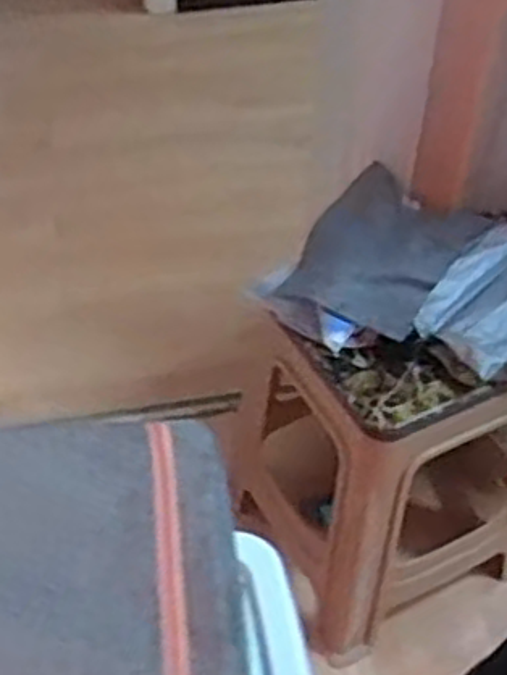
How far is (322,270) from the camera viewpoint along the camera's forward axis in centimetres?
122.4

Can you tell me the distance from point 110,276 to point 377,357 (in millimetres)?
1000

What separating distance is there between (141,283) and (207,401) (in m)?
0.43

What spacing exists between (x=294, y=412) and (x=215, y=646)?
0.92 meters

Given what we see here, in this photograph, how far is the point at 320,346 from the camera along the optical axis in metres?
1.24

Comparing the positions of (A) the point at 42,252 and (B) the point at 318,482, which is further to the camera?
(A) the point at 42,252

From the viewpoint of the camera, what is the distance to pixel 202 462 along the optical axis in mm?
786

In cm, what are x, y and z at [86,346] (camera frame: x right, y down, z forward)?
(-32.5, 1.8, 197.0)

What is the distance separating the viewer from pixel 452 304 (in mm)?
1215

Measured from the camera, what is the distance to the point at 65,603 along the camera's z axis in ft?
2.39

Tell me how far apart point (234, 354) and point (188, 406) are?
0.442 feet

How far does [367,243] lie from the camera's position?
124.4 cm

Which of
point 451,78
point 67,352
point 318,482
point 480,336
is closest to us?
point 480,336

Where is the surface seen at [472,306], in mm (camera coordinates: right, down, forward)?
(261, -37, 1214)

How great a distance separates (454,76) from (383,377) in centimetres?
46.3

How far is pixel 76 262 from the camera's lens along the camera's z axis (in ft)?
6.85

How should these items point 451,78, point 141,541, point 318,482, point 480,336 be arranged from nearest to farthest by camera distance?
point 141,541 → point 480,336 → point 451,78 → point 318,482

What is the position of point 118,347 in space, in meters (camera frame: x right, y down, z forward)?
(-0.260, 0.021, 1.957)

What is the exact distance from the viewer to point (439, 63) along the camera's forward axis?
1.41 metres

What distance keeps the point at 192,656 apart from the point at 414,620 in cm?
87.7

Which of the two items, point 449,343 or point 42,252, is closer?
point 449,343

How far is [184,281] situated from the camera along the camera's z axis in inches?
82.36

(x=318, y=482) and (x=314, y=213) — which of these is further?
(x=314, y=213)
